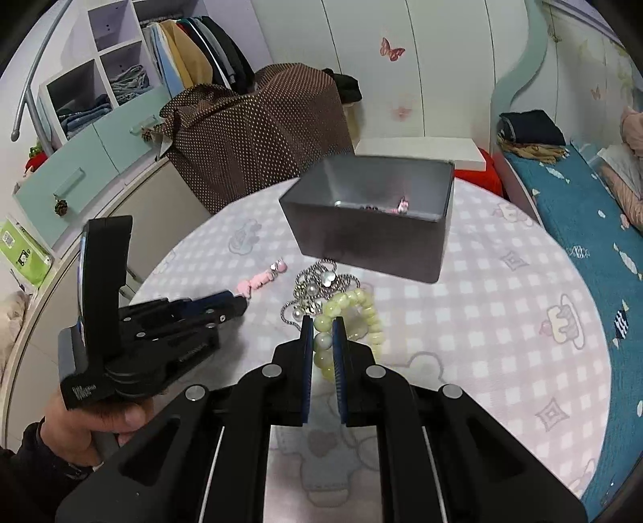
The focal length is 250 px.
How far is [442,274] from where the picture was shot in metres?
0.198

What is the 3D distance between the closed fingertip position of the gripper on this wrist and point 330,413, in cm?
6.8

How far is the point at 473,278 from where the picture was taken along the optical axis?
18.5 cm

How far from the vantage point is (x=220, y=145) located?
66.8 centimetres

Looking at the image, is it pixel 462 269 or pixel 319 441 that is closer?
pixel 319 441

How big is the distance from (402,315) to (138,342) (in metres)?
0.188

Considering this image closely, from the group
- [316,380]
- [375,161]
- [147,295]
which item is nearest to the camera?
[316,380]

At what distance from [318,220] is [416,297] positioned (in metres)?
0.103

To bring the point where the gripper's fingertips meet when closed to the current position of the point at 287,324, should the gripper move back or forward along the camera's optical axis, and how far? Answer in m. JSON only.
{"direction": "forward", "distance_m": 0.077}

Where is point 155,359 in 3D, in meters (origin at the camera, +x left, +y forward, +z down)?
(0.092, 0.107, 0.054)

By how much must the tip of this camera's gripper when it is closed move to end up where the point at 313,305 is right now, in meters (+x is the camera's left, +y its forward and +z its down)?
(0.008, 0.082, 0.001)

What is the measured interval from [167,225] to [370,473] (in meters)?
0.922

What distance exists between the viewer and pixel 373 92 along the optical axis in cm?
103.3

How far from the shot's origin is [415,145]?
105.8cm

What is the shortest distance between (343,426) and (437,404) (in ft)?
0.335

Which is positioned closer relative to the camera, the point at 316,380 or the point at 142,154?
the point at 316,380

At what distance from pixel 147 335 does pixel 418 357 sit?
0.187m

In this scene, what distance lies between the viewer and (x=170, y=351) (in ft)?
0.391

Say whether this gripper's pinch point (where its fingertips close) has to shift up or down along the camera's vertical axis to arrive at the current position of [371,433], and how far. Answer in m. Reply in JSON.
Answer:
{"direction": "down", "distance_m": 0.073}

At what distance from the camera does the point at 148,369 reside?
0.326ft

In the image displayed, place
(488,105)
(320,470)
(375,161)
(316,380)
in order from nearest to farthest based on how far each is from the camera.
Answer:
(320,470)
(316,380)
(375,161)
(488,105)

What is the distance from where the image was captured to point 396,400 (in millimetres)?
62

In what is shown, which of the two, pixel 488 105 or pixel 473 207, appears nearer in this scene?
pixel 473 207

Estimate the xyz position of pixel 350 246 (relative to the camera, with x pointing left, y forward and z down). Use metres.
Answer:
(-0.025, 0.211, -0.014)

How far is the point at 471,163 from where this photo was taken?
2.852 ft

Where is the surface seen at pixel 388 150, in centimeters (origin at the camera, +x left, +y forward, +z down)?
(-32.3, 107.5, -53.5)

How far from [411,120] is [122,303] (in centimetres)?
149.0
